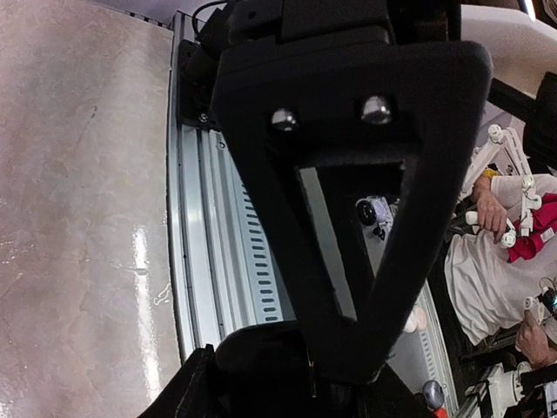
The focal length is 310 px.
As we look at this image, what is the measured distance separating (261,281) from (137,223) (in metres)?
0.156

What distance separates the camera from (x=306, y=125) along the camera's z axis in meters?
0.063

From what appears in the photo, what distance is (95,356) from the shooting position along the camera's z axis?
20.2cm

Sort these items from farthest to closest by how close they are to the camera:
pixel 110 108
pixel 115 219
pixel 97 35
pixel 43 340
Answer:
pixel 97 35 → pixel 110 108 → pixel 115 219 → pixel 43 340

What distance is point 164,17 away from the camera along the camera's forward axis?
502mm

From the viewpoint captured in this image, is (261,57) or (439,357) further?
(439,357)

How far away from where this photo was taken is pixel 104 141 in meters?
0.296

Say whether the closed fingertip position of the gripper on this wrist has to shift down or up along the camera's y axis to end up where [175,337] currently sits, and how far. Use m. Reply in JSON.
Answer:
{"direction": "down", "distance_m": 0.068}

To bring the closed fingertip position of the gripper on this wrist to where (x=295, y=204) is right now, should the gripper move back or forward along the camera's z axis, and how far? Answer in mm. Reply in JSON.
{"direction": "back", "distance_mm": 25}

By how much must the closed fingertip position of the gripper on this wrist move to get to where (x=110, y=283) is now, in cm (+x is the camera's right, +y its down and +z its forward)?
(-15.1, 1.5, 14.7)

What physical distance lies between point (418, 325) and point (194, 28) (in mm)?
717

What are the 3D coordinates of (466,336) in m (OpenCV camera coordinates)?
(0.617, 0.419, 0.828)

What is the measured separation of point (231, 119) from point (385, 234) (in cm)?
57.4

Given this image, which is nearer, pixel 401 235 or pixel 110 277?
pixel 401 235

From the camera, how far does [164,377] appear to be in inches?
9.15

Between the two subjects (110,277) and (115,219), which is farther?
(115,219)

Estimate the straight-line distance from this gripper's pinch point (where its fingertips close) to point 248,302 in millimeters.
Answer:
241

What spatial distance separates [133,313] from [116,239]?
7.1 centimetres

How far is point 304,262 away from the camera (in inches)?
2.71

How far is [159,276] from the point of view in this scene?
27.7cm

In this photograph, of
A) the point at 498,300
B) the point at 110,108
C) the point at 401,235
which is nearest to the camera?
the point at 401,235

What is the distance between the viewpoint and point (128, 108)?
1.108 feet

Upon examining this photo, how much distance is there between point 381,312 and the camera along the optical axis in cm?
6.5

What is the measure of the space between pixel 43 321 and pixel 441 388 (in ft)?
2.079

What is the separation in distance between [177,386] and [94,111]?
341mm

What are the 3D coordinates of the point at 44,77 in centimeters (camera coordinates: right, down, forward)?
(-28.0, -15.7, 26.9)

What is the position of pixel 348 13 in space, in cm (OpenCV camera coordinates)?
(1.5, -4.3, 5.7)
